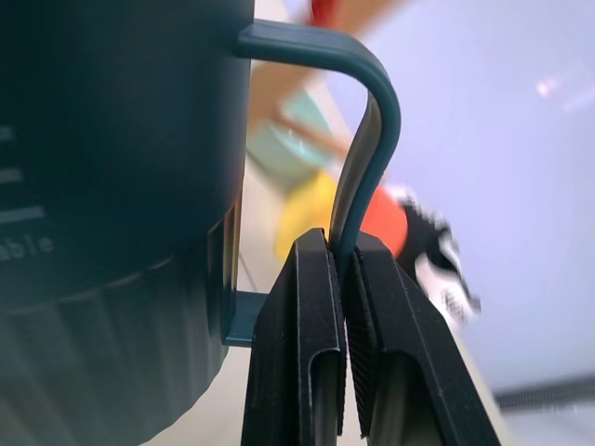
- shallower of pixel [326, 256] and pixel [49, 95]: pixel [49, 95]
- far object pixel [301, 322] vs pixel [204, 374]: pixel [204, 374]
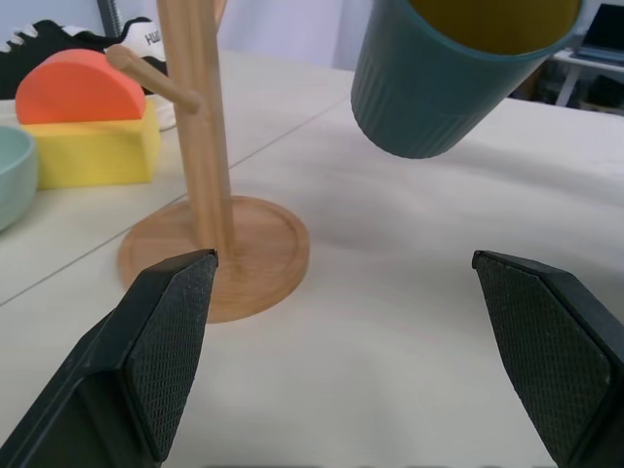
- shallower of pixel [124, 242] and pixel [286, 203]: pixel [124, 242]
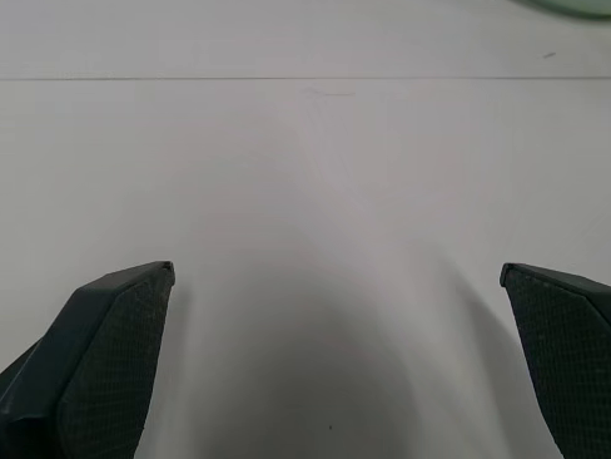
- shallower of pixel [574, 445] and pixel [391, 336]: pixel [574, 445]
